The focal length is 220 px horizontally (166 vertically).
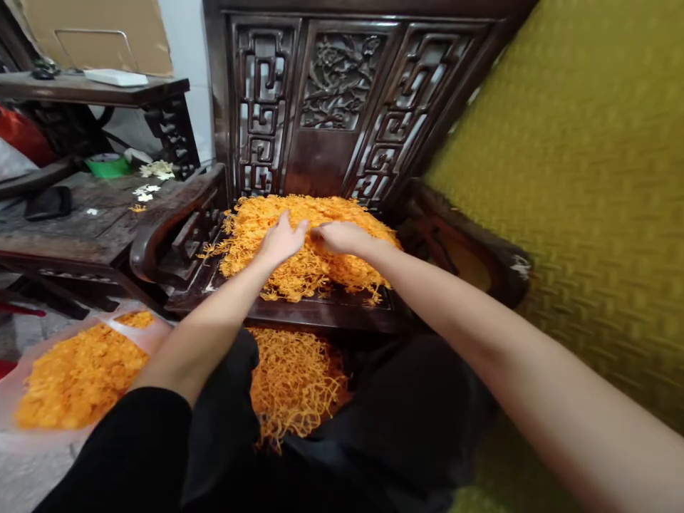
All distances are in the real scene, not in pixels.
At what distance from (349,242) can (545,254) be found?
28.4 cm

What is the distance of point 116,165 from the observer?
18.46 inches

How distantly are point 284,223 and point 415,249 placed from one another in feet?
1.356

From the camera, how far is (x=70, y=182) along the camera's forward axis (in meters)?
0.393

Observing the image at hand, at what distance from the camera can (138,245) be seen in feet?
0.896

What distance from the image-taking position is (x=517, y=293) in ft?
1.435

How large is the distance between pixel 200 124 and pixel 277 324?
0.771 m

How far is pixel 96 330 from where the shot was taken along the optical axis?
15.19 inches

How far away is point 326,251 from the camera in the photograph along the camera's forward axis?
50.9 cm

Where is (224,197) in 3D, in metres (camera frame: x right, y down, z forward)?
(-0.373, -0.256, 0.653)

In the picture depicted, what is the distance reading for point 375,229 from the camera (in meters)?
0.640

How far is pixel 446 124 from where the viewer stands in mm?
654

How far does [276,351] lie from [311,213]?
0.459 meters

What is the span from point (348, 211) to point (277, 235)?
31.0cm

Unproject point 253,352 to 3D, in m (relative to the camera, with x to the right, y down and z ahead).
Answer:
(-0.143, 0.213, 0.345)

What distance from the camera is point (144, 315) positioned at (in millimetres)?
443

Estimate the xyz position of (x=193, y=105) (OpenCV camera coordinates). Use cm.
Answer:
(-35.8, -50.0, 47.2)

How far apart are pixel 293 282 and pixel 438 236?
1.162 ft

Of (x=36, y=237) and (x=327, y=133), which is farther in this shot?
(x=327, y=133)
